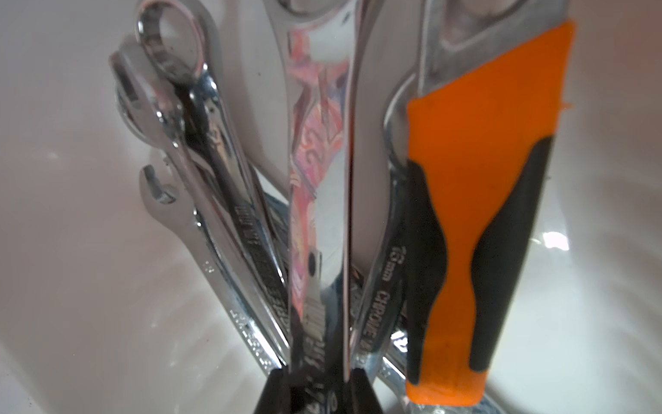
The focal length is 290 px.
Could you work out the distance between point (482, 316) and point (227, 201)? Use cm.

8.9

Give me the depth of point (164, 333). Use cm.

11.9

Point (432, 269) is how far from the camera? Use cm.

7.6

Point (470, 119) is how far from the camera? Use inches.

2.4

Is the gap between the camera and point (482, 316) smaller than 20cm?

yes

